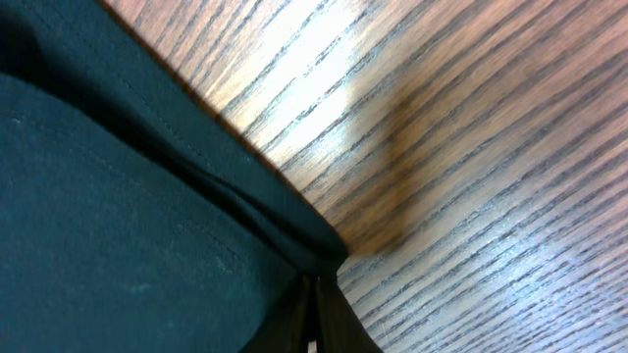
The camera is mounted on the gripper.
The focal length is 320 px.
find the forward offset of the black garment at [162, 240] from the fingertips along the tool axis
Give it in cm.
Still 2.3 centimeters.
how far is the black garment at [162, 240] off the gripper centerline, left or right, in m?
Estimate: 0.054 meters left.
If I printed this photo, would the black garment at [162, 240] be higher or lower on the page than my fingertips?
The black garment at [162, 240] is higher in the photo.
